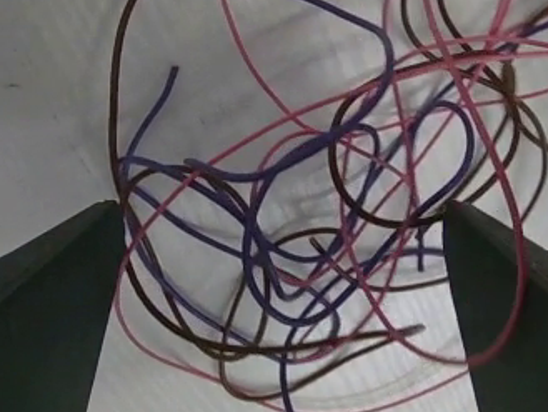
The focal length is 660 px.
[request] Find the distance between point 517,117 and the camera. Tell me briefly.
[reply] Depth: 199 mm.
[request] Point 195,282 is how far from the camera? Tell me briefly.
[reply] 202 mm, roughly.
[request] Point 390,281 vs point 468,289: how much deeper into the scene is the first? Answer in a sentence.
[reply] Point 390,281 is farther by 82 mm.
[request] Which one is closer to the lens, point 357,45 or point 343,381, in this image? Tell me briefly.
[reply] Point 357,45, by the look of it.
[request] Find the distance between point 517,117 and point 357,45. Tell me briefly.
[reply] Straight line: 57 mm.
[request] Give me the depth of point 298,127. Tell me briefly.
[reply] Close to 187 mm.
[request] Next, the distance between point 343,381 and point 195,282. Answer in a sentence.
[reply] The distance is about 65 mm.
